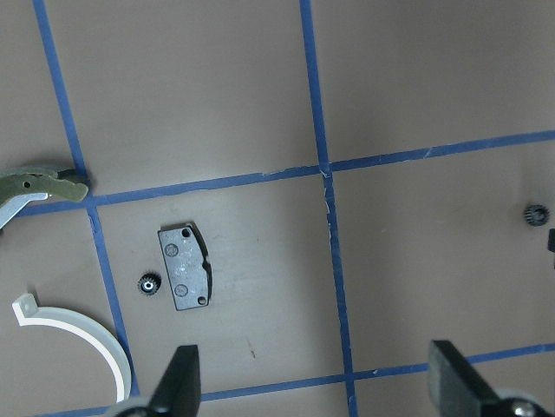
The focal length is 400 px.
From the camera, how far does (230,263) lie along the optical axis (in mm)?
421

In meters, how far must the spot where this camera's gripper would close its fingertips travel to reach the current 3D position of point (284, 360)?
0.307

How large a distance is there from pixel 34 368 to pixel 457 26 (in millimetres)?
562

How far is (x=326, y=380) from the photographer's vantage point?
1.485ft

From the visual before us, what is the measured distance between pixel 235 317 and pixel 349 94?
0.850 feet

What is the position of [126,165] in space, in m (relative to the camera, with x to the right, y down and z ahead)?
(-0.152, -0.044, 0.397)

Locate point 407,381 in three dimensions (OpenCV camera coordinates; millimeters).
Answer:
(144, 195, 456)

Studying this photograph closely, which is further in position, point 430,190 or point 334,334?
point 334,334

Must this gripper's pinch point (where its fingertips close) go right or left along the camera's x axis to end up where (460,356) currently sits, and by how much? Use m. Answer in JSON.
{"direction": "right", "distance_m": 0.047}

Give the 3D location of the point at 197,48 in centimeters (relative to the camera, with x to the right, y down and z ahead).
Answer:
(-7.7, -15.1, 37.5)

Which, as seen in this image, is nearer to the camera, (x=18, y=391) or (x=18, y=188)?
(x=18, y=188)

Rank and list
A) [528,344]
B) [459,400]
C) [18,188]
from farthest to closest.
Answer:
1. [528,344]
2. [18,188]
3. [459,400]

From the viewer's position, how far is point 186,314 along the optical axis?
43.2 centimetres

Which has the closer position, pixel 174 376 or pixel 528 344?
pixel 174 376

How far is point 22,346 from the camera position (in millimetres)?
435

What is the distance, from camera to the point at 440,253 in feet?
1.393

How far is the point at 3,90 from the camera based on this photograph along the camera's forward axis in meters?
0.379

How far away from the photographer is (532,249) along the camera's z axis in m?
0.426

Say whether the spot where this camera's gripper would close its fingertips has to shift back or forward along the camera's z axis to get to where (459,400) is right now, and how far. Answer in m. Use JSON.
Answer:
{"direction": "back", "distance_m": 0.039}

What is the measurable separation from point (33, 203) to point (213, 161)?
187 mm

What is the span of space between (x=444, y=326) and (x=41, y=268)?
43.5cm

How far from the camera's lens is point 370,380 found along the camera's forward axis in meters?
0.455

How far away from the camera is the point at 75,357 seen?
44.0cm

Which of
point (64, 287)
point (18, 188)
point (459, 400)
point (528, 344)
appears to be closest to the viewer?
point (459, 400)

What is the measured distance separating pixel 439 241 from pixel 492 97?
150 mm

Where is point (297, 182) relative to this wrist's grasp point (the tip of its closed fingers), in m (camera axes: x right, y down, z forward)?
(0.006, -0.086, 0.244)

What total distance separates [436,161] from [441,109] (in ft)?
0.167
